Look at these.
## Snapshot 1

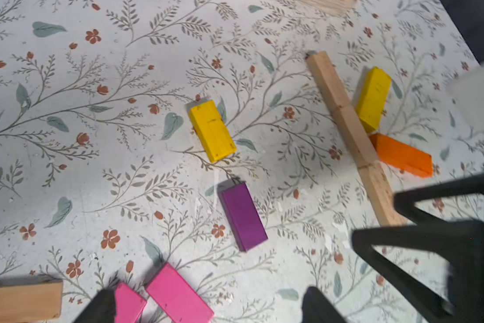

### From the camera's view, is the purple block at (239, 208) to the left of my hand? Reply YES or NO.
NO

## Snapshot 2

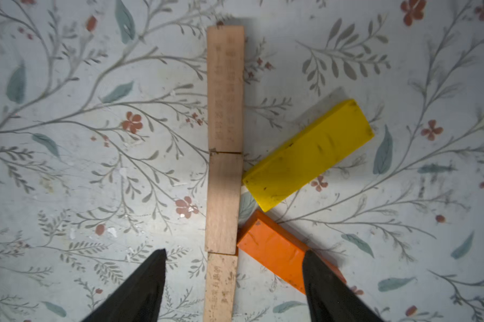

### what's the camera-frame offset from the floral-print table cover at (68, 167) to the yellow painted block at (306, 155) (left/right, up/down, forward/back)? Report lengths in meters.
0.187 to the right, 0.009 up, 0.023 back

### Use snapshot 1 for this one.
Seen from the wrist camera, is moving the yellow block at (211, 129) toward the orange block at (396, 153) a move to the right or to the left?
right

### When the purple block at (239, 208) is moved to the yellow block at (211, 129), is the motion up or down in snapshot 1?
up

